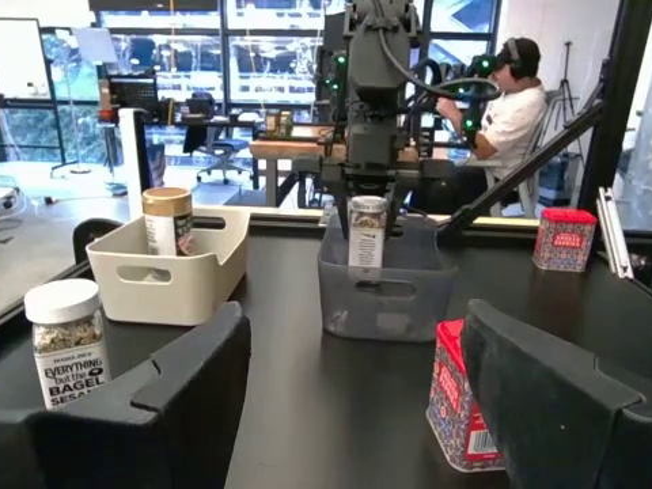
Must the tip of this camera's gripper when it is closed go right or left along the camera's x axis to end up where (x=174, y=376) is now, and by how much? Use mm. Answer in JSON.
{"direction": "left", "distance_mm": 30}

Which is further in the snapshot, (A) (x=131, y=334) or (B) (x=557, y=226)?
(B) (x=557, y=226)

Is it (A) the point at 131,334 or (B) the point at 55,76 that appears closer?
(A) the point at 131,334

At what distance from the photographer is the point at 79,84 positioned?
367.0 cm

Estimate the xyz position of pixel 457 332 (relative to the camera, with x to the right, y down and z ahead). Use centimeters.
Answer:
(10.0, 6.7, 33.8)

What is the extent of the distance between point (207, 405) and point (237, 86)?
396.0cm

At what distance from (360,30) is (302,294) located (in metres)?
0.34

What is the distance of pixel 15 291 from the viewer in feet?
7.31

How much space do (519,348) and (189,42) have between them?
4089 mm

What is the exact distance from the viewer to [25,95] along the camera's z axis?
11.870ft

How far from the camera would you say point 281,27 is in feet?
11.77

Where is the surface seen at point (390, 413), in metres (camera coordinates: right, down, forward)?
(0.056, 0.147, 0.382)

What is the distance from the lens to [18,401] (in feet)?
1.25

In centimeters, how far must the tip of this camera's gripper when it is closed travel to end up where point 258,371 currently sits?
35.0

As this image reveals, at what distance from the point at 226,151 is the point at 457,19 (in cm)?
224.2

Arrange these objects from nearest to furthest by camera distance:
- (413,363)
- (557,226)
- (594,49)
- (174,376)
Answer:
1. (174,376)
2. (413,363)
3. (557,226)
4. (594,49)

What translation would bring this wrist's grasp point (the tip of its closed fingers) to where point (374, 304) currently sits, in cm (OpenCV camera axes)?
(4.5, 4.6, 37.0)

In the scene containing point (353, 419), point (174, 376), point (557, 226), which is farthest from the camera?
point (557, 226)

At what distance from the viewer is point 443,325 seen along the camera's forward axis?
1.127 ft

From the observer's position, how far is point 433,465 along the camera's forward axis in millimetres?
330

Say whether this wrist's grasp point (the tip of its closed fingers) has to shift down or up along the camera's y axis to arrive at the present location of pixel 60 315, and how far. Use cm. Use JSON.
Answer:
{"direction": "down", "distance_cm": 3.3}

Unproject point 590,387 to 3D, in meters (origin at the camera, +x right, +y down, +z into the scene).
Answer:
(0.039, 0.021, 0.065)

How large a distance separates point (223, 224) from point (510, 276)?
447 millimetres

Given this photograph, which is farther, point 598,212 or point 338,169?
point 598,212

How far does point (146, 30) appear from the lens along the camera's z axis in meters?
3.58

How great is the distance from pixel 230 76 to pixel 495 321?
3977 millimetres

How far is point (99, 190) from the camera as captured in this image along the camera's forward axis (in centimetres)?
381.8
